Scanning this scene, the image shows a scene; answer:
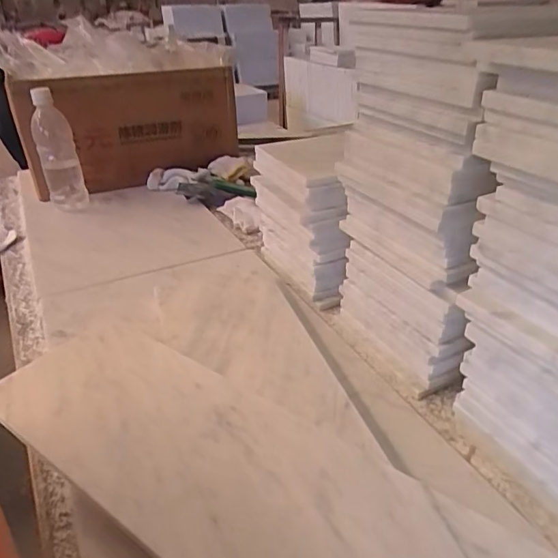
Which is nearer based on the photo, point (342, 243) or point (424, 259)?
point (424, 259)

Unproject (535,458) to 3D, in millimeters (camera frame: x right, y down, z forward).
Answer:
(197, 138, 372)

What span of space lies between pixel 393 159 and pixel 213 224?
18.23 inches

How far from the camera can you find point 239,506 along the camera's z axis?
13.59 inches

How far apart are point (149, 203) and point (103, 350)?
51.7 centimetres

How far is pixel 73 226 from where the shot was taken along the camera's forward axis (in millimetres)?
864

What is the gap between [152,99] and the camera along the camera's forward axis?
3.164 feet

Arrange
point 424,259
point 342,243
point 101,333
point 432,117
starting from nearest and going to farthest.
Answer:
point 432,117, point 424,259, point 101,333, point 342,243

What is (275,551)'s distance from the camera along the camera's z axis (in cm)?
31.7

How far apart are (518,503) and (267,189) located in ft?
1.472

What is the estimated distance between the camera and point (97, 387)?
449 mm

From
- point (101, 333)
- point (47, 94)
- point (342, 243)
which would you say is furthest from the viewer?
point (47, 94)

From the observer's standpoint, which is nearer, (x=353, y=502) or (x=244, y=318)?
(x=353, y=502)

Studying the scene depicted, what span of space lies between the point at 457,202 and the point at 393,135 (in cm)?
9.4

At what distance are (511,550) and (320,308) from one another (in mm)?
356

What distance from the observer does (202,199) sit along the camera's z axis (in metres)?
0.932

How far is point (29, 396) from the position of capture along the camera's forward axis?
436mm

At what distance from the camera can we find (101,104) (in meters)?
0.912

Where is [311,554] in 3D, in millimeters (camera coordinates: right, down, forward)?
(21, 178, 314)

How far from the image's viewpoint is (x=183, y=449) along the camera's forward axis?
388mm

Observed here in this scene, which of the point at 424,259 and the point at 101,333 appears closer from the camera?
the point at 424,259

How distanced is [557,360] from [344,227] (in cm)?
28.1

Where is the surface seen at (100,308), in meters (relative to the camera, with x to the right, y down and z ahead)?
(-0.222, 0.037, 0.605)
